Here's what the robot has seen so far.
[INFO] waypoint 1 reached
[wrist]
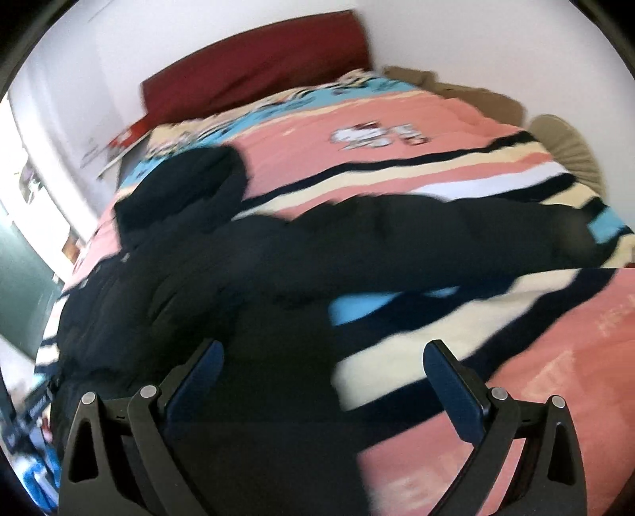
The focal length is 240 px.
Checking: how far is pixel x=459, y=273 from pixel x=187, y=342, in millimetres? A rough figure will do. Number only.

281

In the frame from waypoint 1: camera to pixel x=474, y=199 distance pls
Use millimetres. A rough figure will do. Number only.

268

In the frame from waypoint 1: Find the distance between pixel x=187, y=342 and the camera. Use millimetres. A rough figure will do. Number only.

221

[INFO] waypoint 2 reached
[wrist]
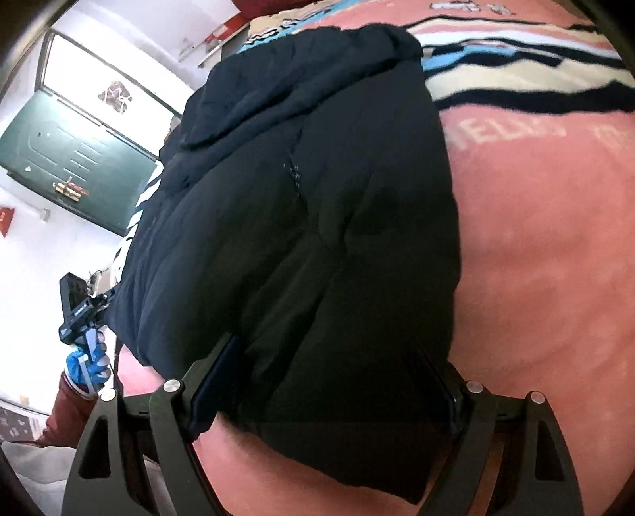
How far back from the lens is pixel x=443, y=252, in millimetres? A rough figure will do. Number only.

104

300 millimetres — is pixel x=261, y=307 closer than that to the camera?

yes

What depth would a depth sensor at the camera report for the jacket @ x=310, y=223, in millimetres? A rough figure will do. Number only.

139

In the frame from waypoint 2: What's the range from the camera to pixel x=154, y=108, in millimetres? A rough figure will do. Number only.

1571

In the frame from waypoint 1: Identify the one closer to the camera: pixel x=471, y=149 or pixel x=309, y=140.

pixel x=471, y=149

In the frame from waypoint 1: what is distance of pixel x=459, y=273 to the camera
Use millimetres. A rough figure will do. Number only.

205

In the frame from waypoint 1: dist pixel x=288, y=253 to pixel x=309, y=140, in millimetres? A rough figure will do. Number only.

480

